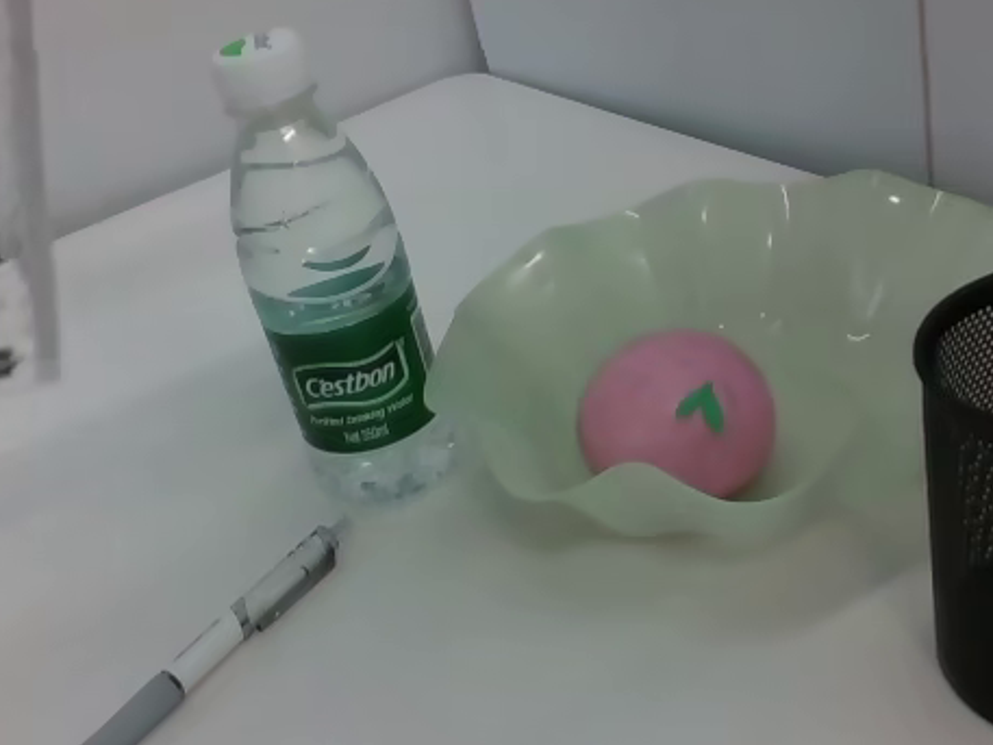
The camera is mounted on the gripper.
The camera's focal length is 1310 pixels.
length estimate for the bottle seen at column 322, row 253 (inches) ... 7
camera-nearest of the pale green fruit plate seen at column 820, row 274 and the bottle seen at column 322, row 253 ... bottle
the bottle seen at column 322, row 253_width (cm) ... 6
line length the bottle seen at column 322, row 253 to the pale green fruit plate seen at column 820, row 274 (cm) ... 20
